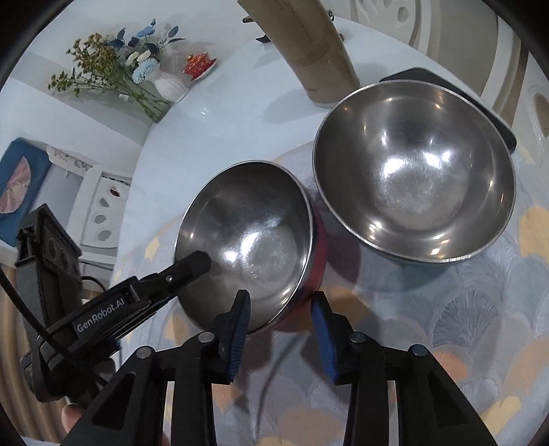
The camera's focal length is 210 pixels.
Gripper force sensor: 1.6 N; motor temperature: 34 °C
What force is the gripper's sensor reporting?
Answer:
The gripper's force sensor is reporting 1.6 N.
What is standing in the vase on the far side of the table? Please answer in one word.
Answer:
Flowers
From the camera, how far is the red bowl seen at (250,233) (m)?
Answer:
0.170 meters.
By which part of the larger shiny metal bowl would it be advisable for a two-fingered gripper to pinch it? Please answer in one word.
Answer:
Rim
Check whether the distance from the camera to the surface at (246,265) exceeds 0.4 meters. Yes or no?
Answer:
No.
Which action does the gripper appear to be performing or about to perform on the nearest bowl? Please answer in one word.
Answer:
Grasping
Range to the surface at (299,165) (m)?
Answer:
0.185 meters.
